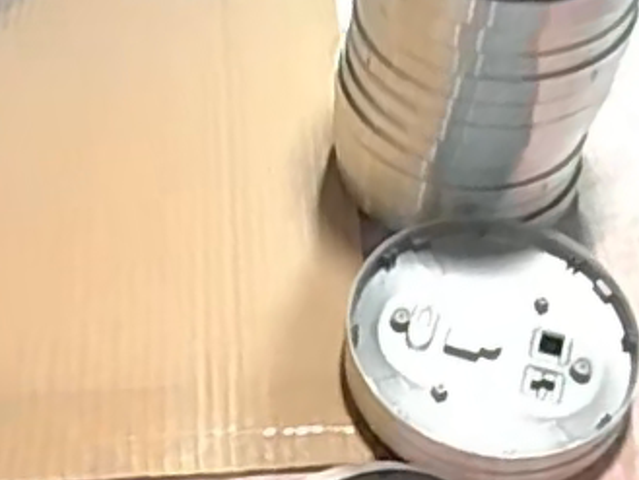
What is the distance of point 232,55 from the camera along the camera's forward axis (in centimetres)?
65.4

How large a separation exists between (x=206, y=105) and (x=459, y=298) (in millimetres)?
192

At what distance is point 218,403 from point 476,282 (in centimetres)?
13.9

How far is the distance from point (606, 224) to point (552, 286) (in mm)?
80

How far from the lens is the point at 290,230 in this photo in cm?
56.7

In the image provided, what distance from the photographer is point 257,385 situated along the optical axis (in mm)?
506

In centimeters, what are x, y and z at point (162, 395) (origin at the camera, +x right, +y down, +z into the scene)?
(-7.3, 7.2, 50.2)

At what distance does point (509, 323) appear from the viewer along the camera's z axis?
0.519 meters

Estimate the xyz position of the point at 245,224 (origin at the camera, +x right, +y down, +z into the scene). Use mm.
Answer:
(-38, -8, 560)

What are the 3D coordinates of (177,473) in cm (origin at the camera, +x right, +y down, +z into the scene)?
(-6.3, 10.4, 48.1)

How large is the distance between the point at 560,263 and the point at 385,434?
0.128 m

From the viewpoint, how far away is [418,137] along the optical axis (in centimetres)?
53.0

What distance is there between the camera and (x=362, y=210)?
58.4cm

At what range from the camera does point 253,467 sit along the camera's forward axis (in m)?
0.483

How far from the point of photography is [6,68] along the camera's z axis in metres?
0.634

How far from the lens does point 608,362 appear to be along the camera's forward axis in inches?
19.83
